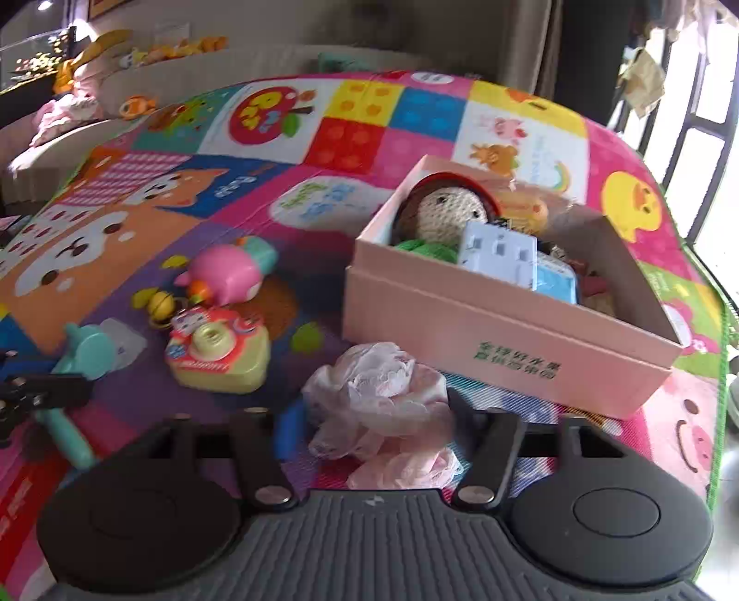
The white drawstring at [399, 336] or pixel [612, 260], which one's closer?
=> Not in the image
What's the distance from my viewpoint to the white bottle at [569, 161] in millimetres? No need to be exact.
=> No white bottle visible
Depth estimate for pixel [172, 226], please. Measure in millimetres. No need to be exact.
=> 280
Depth to pixel [333, 235], please. Measure in millimetres. No need to be exact.
=> 297
Is a pink cardboard box visible? Write 1 for yes and 0 for no.
=> 1
